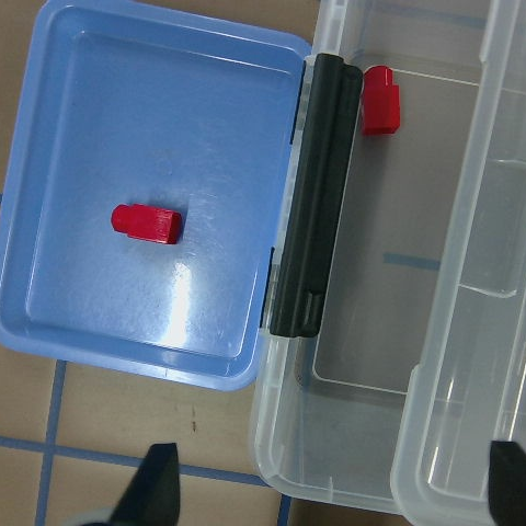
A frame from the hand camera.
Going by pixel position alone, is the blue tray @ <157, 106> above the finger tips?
Yes
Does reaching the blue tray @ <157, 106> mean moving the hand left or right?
Left
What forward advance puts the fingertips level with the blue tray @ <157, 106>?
13.7in
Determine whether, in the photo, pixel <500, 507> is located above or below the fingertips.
Below
